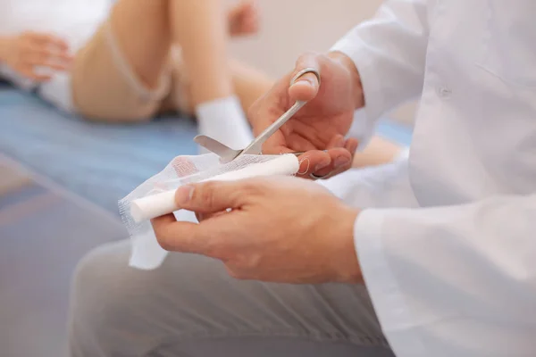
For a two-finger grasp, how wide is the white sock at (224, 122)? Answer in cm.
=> about 8.1cm
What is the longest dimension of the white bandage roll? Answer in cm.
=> about 11.8cm
